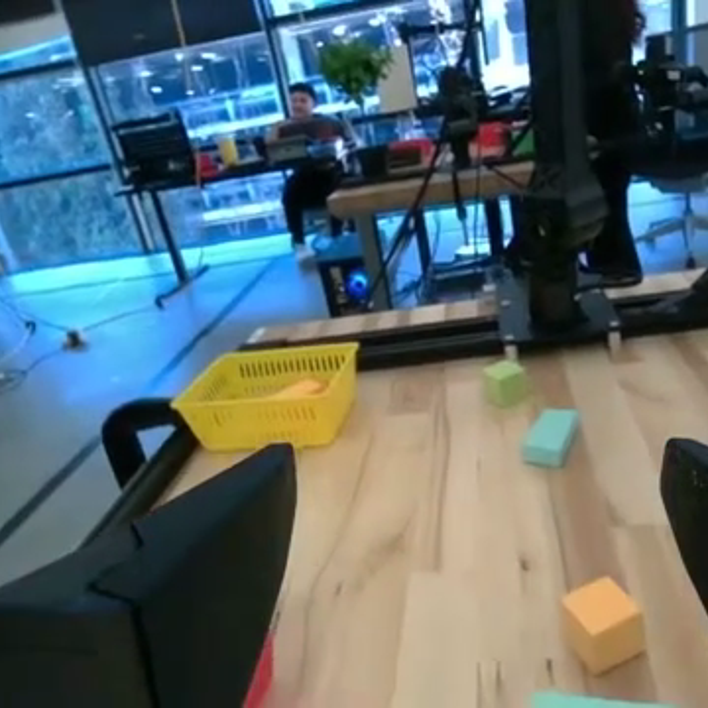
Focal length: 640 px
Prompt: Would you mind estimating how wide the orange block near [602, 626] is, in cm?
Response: Approximately 4.2 cm.

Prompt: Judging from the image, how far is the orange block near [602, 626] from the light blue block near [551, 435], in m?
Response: They're about 0.205 m apart.

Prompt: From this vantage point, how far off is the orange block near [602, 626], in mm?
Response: Depth: 312 mm.

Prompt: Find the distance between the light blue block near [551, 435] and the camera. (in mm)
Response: Depth: 504 mm.

